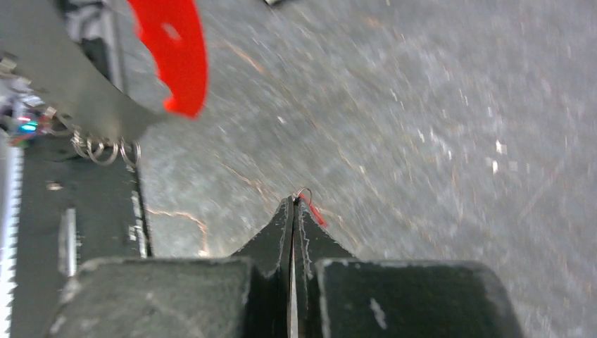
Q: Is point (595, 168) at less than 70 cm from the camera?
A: yes
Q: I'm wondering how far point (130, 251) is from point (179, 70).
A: 196 mm
